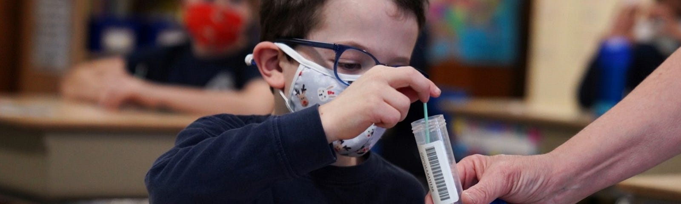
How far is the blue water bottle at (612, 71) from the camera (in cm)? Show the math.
Edge pixels: (613, 37), (607, 111)
Real size ~ 35.1 cm
Size in pixels = sqrt((613 - 607)**2 + (111 - 37)**2) = 74 px
Focal length ~ 740 px
Distance from the camera = focal length * real size / size in pixels = 740 * 35.1 / 74 = 351.0 cm
